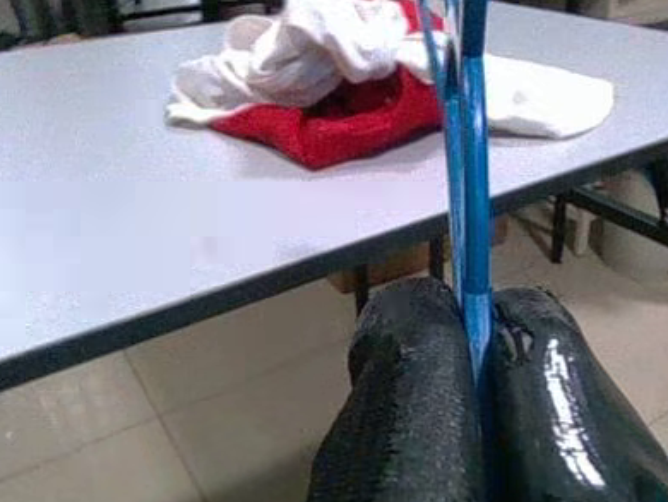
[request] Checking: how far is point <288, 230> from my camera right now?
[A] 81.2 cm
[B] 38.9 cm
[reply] B
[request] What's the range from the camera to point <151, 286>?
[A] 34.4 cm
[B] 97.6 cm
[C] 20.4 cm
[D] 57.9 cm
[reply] A
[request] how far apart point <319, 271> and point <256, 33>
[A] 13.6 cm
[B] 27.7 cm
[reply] B
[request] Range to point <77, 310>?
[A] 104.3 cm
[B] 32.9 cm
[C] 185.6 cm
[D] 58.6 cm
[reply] B
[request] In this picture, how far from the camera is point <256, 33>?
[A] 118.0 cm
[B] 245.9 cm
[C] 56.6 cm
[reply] C
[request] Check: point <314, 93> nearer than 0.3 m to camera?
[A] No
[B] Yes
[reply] A
